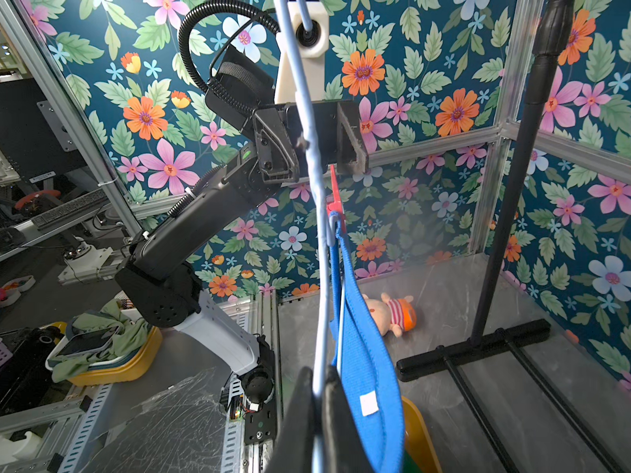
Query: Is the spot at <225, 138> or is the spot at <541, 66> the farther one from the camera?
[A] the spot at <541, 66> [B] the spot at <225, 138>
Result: [B] the spot at <225, 138>
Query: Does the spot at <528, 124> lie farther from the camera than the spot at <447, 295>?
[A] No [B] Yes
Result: [A] No
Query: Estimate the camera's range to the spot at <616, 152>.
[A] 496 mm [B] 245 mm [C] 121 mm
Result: [A] 496 mm
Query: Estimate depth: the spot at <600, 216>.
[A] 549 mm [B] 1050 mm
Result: [A] 549 mm
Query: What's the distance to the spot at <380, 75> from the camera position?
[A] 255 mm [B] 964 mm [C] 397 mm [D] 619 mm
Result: [D] 619 mm
